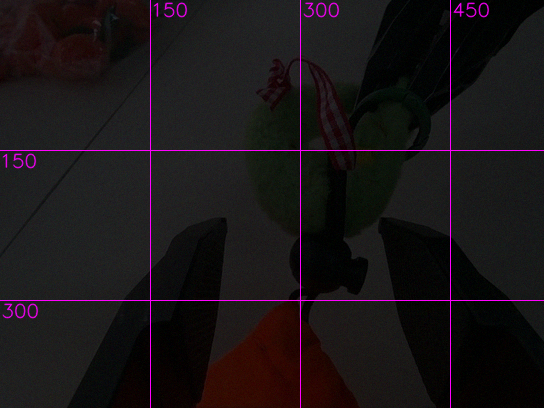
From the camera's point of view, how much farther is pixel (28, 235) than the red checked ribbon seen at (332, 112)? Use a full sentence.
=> Pixel (28, 235) sits deeper in the scene than the red checked ribbon seen at (332, 112), by 0.114 m.
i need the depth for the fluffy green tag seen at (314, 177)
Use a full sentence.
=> The camera's distance to the fluffy green tag seen at (314, 177) comes out to 0.088 m.
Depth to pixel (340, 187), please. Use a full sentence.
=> From the viewpoint of this photo, pixel (340, 187) is 0.085 m away.
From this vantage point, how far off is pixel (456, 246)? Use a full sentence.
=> As far as I can tell, pixel (456, 246) is 0.075 m from the camera.
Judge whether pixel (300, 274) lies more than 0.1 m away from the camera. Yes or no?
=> no
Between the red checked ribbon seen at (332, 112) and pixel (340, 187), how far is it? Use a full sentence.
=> The segment joining pixel (340, 187) and the red checked ribbon seen at (332, 112) has a length of 0.019 m.
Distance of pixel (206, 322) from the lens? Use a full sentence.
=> The z-distance from the camera to pixel (206, 322) is 0.078 m.
